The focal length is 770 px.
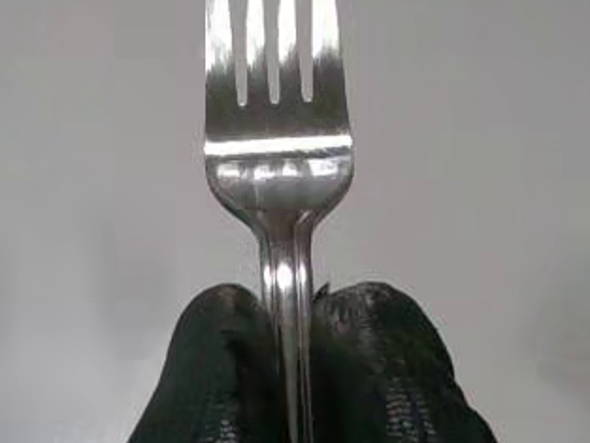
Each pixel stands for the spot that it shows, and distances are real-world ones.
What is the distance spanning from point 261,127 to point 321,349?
0.046 m

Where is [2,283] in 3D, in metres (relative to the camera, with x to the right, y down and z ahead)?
(-0.099, 0.021, 0.252)

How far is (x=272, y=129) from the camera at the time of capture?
12.0 cm

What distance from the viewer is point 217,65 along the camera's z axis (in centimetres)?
12.5

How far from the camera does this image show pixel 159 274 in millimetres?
262

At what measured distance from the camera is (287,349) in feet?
0.317

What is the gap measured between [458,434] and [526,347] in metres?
0.183

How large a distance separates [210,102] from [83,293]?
0.149 metres

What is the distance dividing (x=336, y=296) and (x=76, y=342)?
0.162 m

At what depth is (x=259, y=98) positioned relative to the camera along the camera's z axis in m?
0.122

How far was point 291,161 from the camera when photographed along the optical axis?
11.7 cm

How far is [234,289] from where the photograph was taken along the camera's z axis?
0.093 metres

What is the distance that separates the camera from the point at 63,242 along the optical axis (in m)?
0.271

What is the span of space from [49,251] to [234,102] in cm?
16.7

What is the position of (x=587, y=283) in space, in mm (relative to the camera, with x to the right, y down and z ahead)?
(98, 21, 265)

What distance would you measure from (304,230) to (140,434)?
1.92 inches

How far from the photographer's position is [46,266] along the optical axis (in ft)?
0.854

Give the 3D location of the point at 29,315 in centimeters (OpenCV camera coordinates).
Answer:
(-8.6, 3.0, 24.1)
